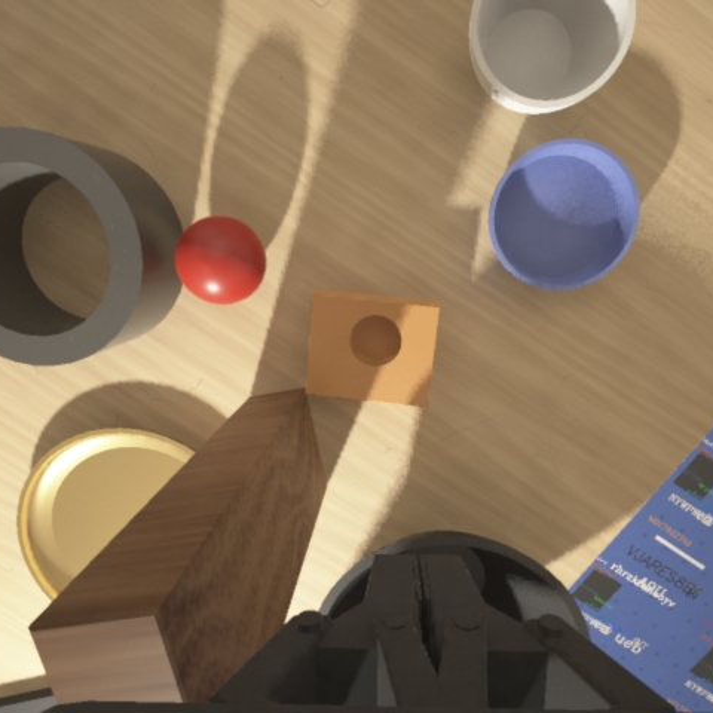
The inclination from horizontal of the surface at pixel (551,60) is 0°.
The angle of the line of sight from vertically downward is 14°.
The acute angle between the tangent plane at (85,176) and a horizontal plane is 0°.
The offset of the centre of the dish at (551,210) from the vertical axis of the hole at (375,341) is 0.106 meters.
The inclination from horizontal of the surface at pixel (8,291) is 90°.
